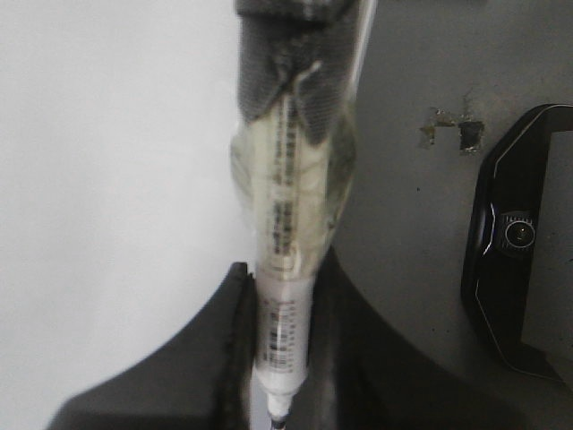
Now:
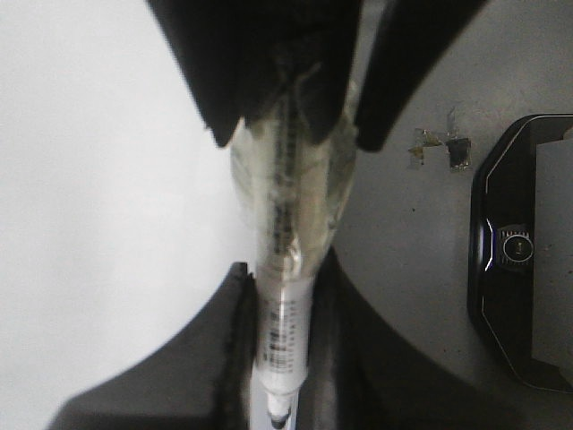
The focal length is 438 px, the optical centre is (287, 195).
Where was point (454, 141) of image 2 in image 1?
[467, 124]
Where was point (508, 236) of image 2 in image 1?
[512, 221]
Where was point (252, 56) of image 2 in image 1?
moved
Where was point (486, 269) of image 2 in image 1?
[484, 252]
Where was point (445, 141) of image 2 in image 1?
[458, 123]
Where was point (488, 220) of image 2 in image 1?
[492, 205]
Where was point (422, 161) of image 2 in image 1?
[432, 141]
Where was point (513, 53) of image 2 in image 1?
[537, 39]
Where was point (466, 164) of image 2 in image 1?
[476, 148]
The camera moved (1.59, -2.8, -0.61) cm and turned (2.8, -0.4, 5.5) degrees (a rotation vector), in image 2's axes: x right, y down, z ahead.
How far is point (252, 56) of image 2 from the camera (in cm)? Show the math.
Match in image 1: it moved, so can't triangulate
Estimated depth: about 7.7 cm
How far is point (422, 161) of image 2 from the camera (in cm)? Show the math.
Match in image 1: (432, 141)
Lens distortion: small
Without the rotation = (432, 141) rotated by (-2.8, 0.4, -5.5) degrees = (430, 149)
Parallax in y = 149 - 161 = -12 px
Pixels from centre = 149 - 195 = -46 px
Depth = (focal length * move down - pixels from centre * move ahead) / parallax = (438 * (-2.8) - (-46) * (-0.61)) / (-12) = (-1226.4 - 28.06) / (-12) = -1254.46 / (-12) = 104.5 cm
